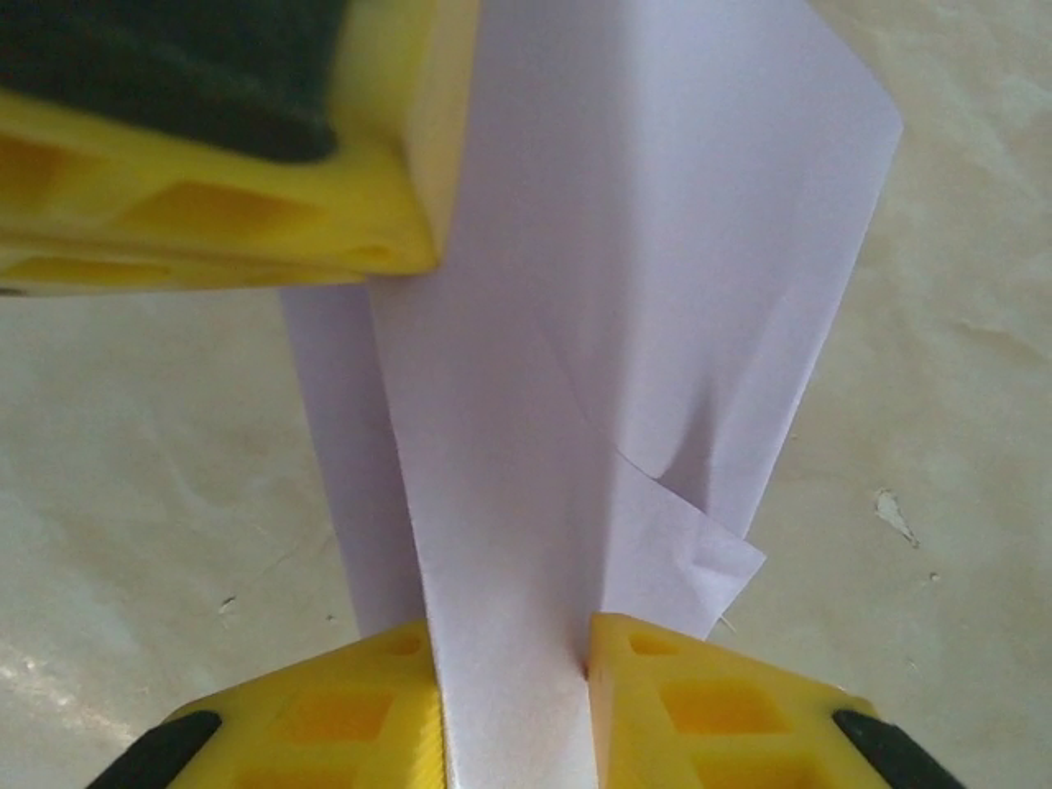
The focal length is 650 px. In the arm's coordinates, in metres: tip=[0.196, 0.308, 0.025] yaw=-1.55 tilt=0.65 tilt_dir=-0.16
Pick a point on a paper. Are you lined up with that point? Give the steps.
Paper: at (678, 160)
Spot straight below the gripper: (530, 645)
Gap right in the picture ≈ 0.033 m
Gap up in the picture ≈ 0.089 m
Picture right, in the arm's axes = (cos(yaw), sin(yaw)) = (cos(-1.55), sin(-1.55)) = (0.021, -1.000)
Picture up, in the arm's axes = (-sin(yaw), cos(yaw)) = (1.000, 0.021)
Move = gap right * picture right + gap up * picture up = 0.033 * (0.021, -1.000) + 0.089 * (1.000, 0.021) = (0.090, -0.031) m
Goal = tip + move = (0.196, 0.308) + (0.090, -0.031) = (0.286, 0.277) m
Length of the move = sqrt(0.090^2 + (-0.031)^2) = 0.095 m
Lined up (within 0.02 m)? 0.095 >= 0.02, so no
